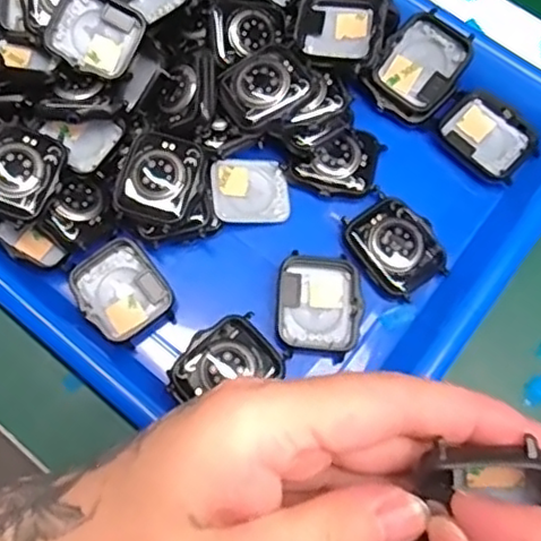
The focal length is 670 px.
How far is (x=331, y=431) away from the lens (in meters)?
0.19

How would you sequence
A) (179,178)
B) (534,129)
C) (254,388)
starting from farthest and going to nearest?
(534,129) > (179,178) > (254,388)

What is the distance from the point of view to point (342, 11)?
0.33 meters

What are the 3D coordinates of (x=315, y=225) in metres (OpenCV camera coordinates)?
(0.021, -0.022, 0.329)

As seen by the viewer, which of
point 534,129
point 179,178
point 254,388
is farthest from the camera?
point 534,129

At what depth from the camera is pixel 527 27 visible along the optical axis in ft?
1.23

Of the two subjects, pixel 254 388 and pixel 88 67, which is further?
pixel 88 67

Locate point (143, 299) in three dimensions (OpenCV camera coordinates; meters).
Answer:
(-0.061, 0.013, 0.317)

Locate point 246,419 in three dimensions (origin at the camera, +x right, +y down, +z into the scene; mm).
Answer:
(-7, 39, 183)

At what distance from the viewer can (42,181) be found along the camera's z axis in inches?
11.58

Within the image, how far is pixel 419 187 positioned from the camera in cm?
33.9

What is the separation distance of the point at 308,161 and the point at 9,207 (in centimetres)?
14.4

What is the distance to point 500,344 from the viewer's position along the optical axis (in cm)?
33.5

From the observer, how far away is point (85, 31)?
314 millimetres

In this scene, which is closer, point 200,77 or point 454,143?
point 200,77

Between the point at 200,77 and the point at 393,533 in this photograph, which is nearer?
the point at 393,533

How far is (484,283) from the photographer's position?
0.31 m

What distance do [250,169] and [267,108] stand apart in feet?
0.13

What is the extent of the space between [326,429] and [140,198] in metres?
0.16

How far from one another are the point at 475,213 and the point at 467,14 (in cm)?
11.9

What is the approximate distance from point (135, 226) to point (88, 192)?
0.094 feet

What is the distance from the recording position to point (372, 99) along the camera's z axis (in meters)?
0.35
